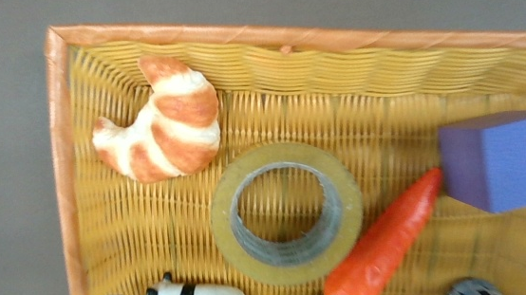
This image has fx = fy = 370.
Input: Confirm or deny: the tape at x=300, y=260 is wider than 17 centimetres. Answer in JSON.
Output: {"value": false}
Input: I want to know how far the basket at x=366, y=96 is from the tape at x=300, y=260. In centimeters, please. Answer in JSON.
Output: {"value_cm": 14.6}
Input: What distance separates the tape at x=300, y=260 from the camera in centimeters? Answer in JSON.
Output: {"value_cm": 29.0}
